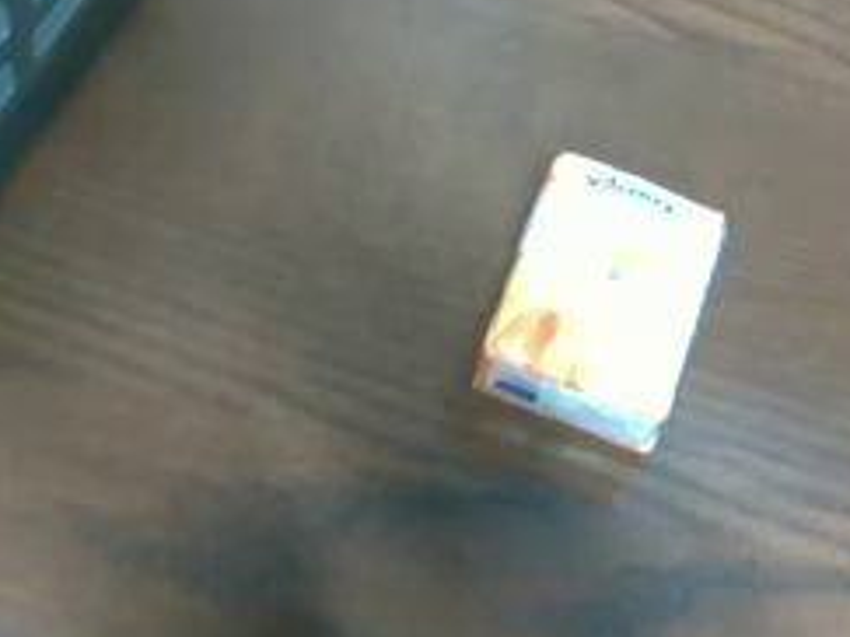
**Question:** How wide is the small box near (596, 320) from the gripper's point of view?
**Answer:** Just about 5.2 centimeters.

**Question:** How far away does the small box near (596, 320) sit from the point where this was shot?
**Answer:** 30.6 centimeters or so.

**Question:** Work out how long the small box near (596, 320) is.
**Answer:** Best guess, 7.4 centimeters.

